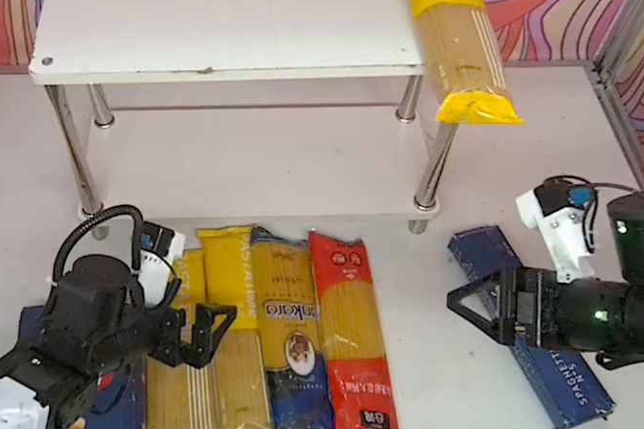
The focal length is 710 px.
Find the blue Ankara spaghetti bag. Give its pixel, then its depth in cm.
(295, 314), 91.3 cm
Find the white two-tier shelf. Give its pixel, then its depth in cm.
(323, 17), 80.2 cm
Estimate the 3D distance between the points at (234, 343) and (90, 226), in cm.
34.2
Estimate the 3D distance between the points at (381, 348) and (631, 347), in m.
0.390
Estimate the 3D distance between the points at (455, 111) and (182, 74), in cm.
28.3
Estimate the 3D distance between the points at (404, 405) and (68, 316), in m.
0.451
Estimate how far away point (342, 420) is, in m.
0.819
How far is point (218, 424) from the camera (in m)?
0.833
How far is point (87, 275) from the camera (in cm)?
66.4
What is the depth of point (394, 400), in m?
0.869
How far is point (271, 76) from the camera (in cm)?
75.0
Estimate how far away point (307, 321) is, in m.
0.909
